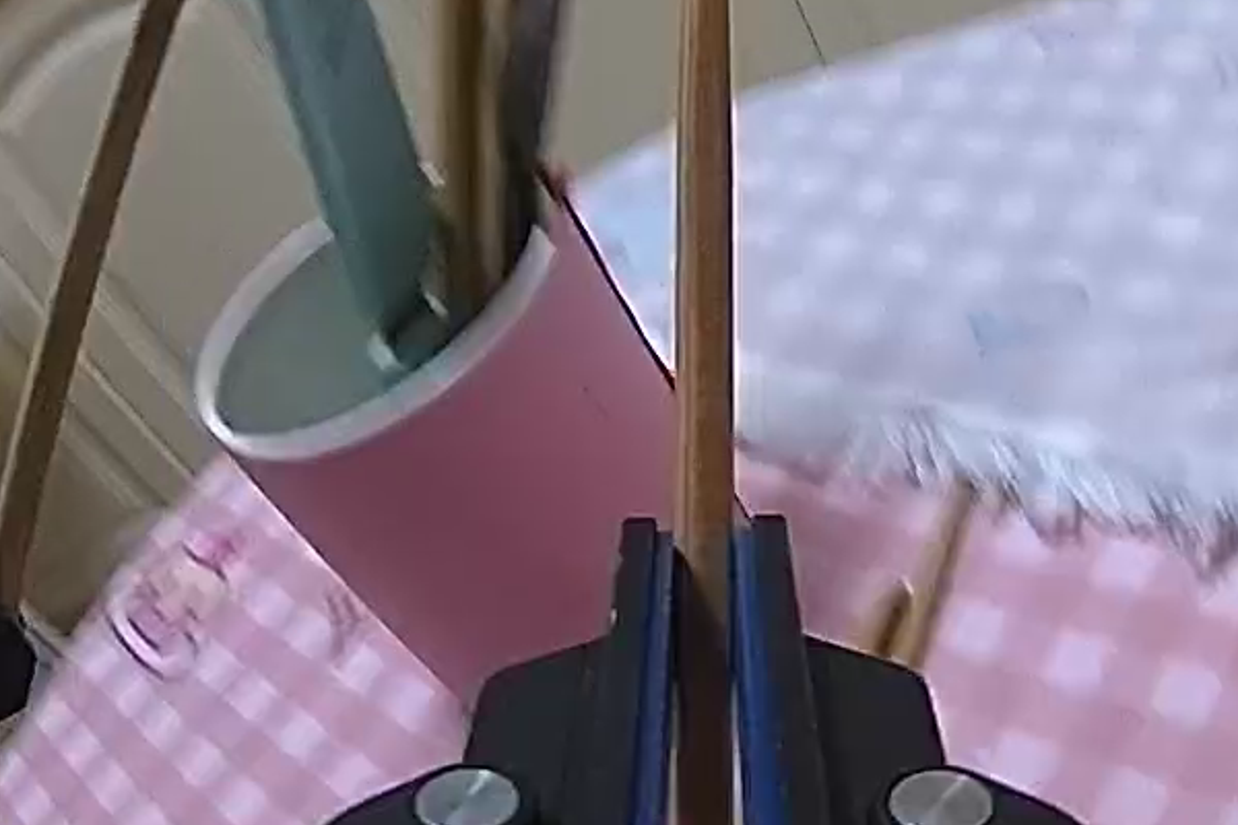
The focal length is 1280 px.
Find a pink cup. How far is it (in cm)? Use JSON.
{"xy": [469, 489], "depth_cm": 21.8}
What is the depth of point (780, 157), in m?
0.413
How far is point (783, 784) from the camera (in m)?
0.081
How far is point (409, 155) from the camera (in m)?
0.223
